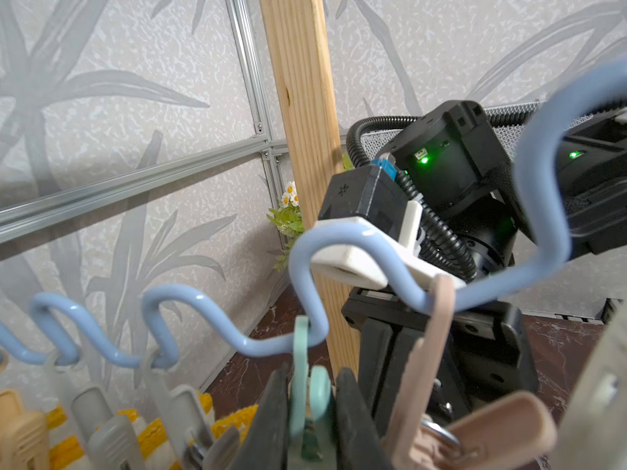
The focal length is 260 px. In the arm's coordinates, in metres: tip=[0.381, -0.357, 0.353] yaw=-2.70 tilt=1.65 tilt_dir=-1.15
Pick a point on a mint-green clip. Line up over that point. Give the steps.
Mint-green clip: pixel (300, 366)
Where the gripper would land: (314, 382)
Error right in the image ≈ -0.002 m
Error up in the image ≈ -0.010 m, after correcting for the viewing angle (in raw pixels, the point is above the landing spot)
Image right, in the arm's axes = (cos(yaw), sin(yaw)) = (cos(-2.70), sin(-2.70)) = (-0.904, -0.427)
Image up, in the arm's axes = (-sin(yaw), cos(yaw)) = (0.427, -0.904)
Move = error right * image right + error up * image up = -0.002 * (-0.904, -0.427) + (-0.010) * (0.427, -0.904) = (-0.002, 0.010) m
Target = tip + move = (0.381, -0.357) + (-0.002, 0.010) = (0.379, -0.347) m
Length of the move = sqrt((-0.002)^2 + 0.010^2) = 0.010 m
Lined up before moving (within 0.02 m)? 0.010 < 0.02, so yes
